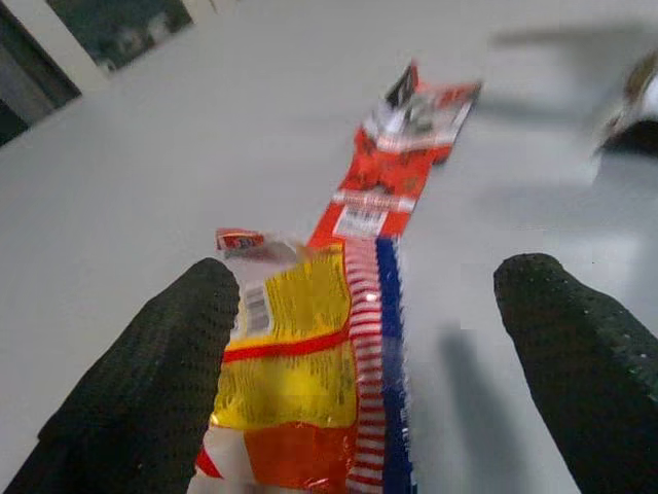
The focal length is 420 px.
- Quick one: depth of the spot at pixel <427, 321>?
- 18.6 cm
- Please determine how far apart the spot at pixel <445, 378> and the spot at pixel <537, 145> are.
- 14.3 cm
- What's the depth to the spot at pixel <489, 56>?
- 29.5 cm
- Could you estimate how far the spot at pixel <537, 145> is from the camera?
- 22.9 cm
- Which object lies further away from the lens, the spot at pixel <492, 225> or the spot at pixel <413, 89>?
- the spot at pixel <413, 89>
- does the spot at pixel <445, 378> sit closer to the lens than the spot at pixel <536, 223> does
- yes
